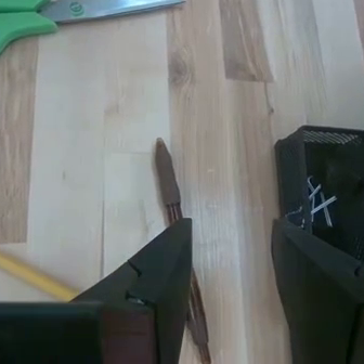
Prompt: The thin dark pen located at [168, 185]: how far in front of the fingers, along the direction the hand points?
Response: about 117 mm

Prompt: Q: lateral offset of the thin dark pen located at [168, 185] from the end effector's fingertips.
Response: left 31 mm

